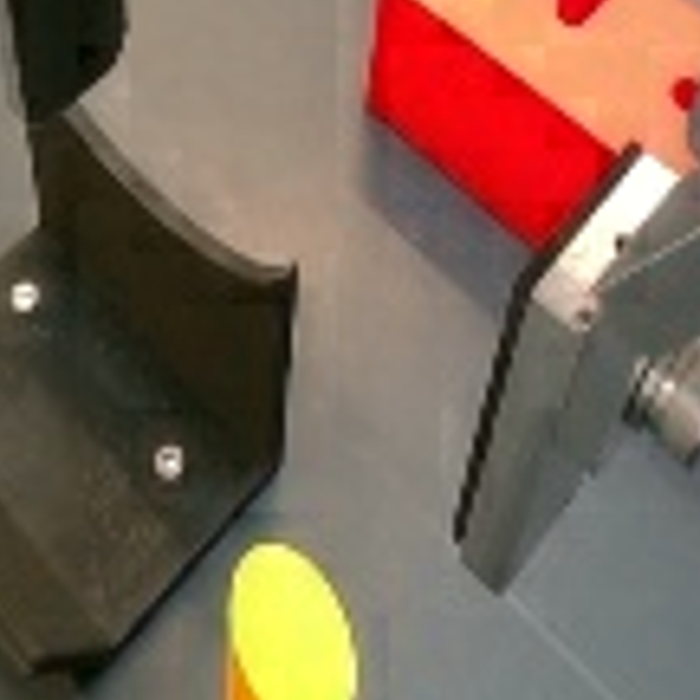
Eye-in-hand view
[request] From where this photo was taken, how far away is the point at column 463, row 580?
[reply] As far as I can tell, the point at column 463, row 580 is 33.1 cm from the camera.
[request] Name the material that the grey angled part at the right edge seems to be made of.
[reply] Metal, possibly aluminium
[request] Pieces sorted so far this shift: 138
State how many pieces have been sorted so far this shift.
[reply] So far this shift, 138 pieces have been sorted.
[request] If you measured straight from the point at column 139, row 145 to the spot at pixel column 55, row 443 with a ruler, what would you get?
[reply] Going straight from the point at column 139, row 145 to the spot at pixel column 55, row 443 covers 11.9 cm.
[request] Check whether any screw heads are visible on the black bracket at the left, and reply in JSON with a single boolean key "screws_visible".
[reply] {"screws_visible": true}
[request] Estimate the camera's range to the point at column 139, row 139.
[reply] The z-distance from the camera to the point at column 139, row 139 is 41.2 cm.
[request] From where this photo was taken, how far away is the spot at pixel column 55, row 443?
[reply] Relative to the camera, the spot at pixel column 55, row 443 sits at a depth of 32.9 cm.
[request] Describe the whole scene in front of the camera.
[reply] A black curved bracket with two shiny screws is at the left, and a grey metallic part with a dark ridged edge is at the right. Between and beyond them is a plain grey surface, with a red block with a paler, orange-pink top at the upper right. An object with a bright yellow oval top and an orange side pokes in at the bottom.
